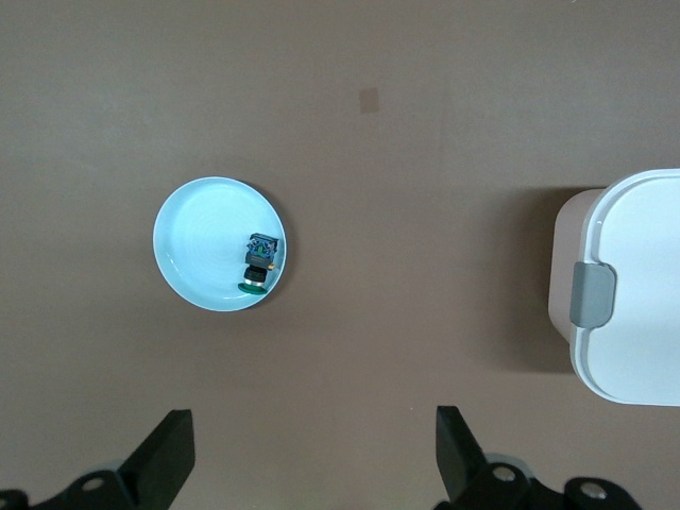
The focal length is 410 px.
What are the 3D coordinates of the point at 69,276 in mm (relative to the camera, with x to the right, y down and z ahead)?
(-404, 25, 602)

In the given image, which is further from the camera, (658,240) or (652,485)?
(652,485)

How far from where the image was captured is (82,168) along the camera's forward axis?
1.867 feet

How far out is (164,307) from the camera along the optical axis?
0.600 m

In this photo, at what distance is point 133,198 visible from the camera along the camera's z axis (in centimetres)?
57.2

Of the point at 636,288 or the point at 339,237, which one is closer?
the point at 636,288

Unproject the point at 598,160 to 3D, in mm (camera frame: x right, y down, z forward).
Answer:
(323, -125, 517)

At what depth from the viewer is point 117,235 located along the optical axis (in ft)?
1.917

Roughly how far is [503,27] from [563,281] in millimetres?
314

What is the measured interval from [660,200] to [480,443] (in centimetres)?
40.8

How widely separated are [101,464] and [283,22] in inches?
28.36

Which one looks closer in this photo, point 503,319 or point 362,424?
point 503,319

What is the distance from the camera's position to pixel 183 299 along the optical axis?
596mm

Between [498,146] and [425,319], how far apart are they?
0.248 m

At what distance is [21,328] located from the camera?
24.58 inches

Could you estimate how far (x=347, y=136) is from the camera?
21.04 inches

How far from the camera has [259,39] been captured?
1.705ft

